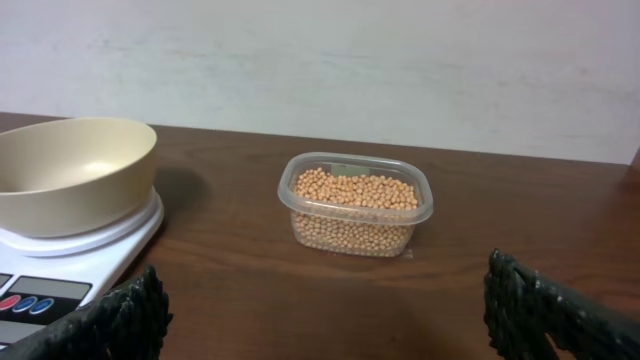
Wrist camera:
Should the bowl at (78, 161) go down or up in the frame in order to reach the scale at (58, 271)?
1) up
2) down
2) down
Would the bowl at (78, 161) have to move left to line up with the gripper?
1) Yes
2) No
2) No
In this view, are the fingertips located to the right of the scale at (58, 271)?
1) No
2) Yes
2) Yes
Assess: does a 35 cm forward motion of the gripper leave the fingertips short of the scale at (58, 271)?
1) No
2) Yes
1) No
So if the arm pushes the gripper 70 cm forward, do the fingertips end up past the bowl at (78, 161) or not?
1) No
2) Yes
2) Yes
